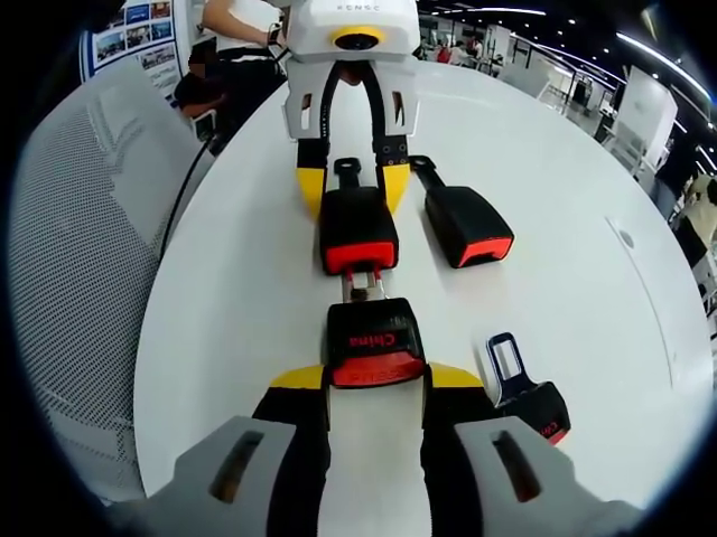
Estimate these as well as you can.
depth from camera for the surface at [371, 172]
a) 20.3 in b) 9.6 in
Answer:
b)
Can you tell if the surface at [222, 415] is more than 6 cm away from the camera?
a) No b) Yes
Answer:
b)
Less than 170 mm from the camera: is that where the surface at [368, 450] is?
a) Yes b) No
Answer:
a)
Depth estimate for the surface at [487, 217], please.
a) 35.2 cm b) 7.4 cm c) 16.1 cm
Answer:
c)
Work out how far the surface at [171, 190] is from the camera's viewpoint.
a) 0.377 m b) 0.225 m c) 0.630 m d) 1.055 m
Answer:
b)
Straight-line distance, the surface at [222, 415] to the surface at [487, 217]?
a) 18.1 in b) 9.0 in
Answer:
b)
